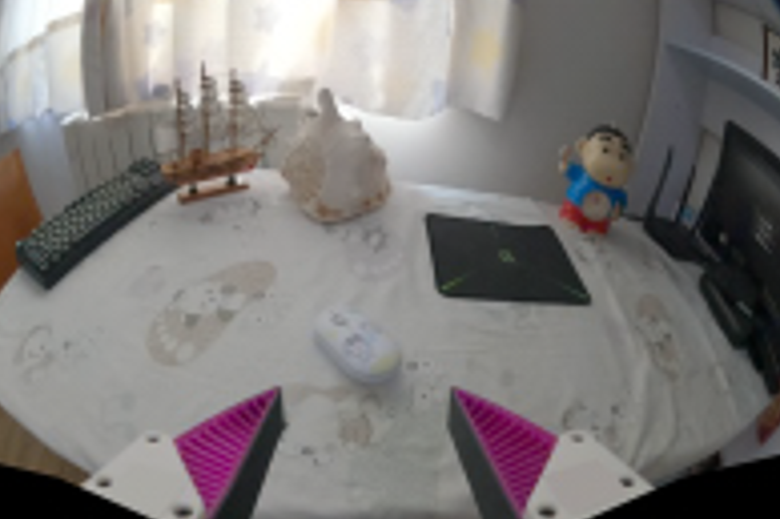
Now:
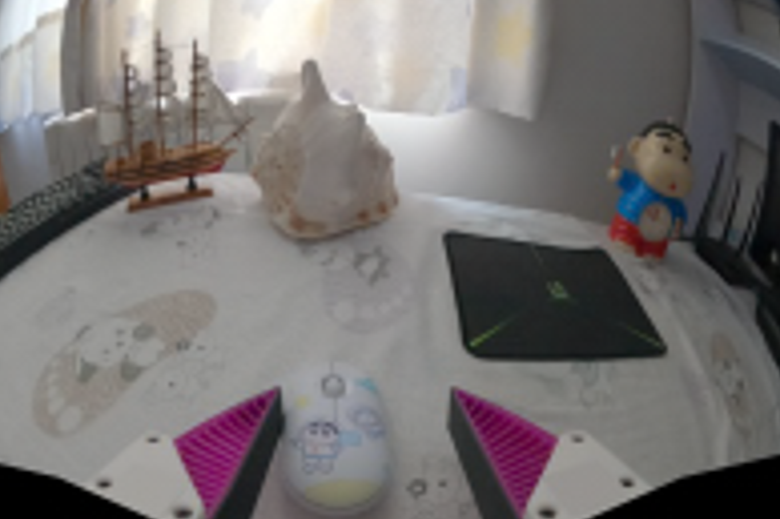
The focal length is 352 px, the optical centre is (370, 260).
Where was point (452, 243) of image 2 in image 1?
[431, 222]
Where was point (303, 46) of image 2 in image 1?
[308, 56]
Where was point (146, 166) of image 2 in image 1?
[198, 169]
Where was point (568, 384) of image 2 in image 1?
[507, 315]
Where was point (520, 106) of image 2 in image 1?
[490, 108]
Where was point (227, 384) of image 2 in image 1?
[295, 315]
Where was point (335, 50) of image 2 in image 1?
[337, 64]
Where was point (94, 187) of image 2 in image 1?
[146, 184]
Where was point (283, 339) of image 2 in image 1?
[325, 288]
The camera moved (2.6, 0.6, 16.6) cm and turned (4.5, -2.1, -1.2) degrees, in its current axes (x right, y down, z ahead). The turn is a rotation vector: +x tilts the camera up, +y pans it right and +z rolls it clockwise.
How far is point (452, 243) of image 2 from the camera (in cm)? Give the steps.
Match in image 1: (431, 222)
Lens distortion: small
Without the rotation = (431, 222) rotated by (-4.5, 2.1, 1.2) degrees = (445, 251)
Parallax in y = 251 - 243 = 8 px, too small to triangulate
Estimated depth ≈ 40.6 cm
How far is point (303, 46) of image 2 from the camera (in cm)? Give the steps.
Match in image 1: (308, 56)
Lens distortion: too large to triangulate
Estimated depth ≈ 62.9 cm
